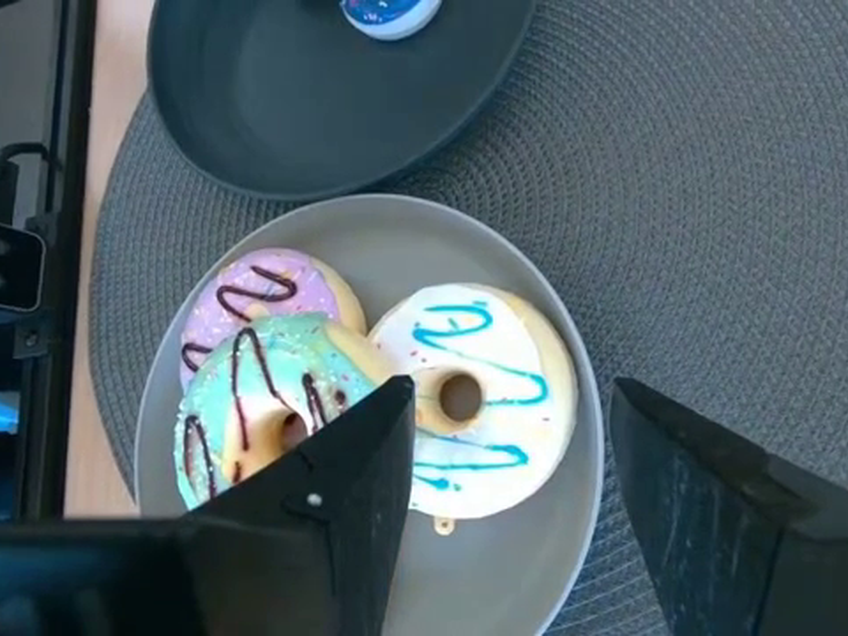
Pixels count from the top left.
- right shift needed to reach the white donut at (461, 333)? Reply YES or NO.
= NO
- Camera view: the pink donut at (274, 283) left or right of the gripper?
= left
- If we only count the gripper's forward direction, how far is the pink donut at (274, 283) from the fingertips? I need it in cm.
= 11.9
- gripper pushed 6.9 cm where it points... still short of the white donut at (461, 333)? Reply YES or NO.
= YES
